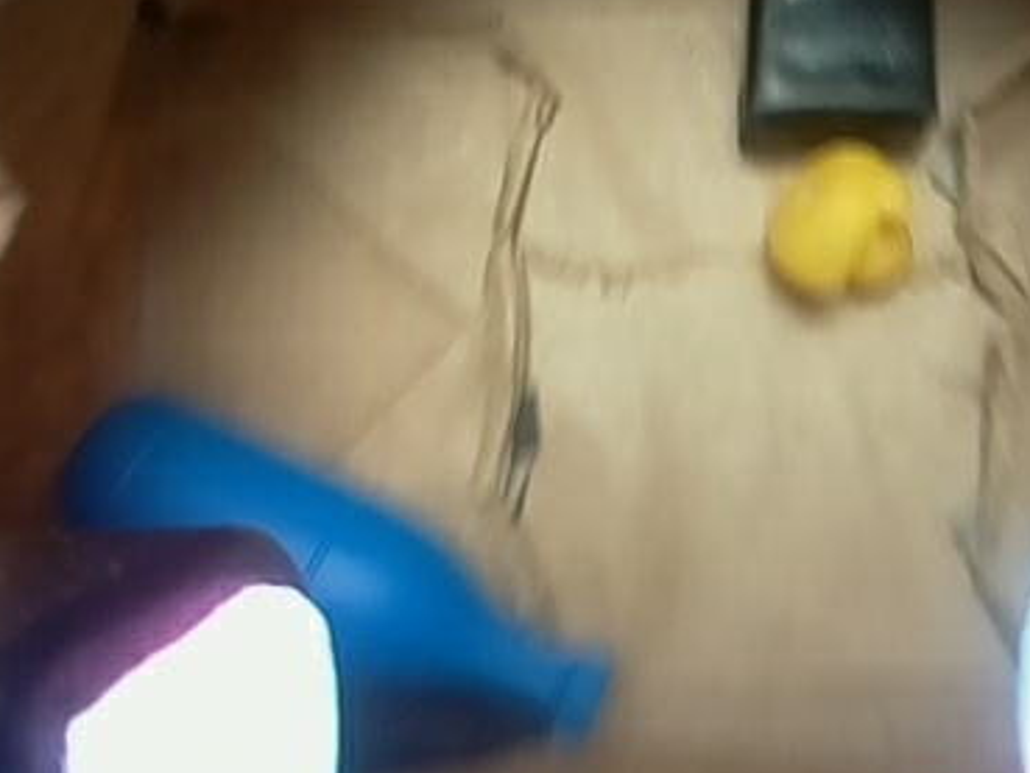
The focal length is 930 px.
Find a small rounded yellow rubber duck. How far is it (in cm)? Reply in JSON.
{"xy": [841, 221], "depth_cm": 19.3}
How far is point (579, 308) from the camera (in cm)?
21.2
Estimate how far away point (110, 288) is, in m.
0.21
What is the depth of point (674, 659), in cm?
19.4
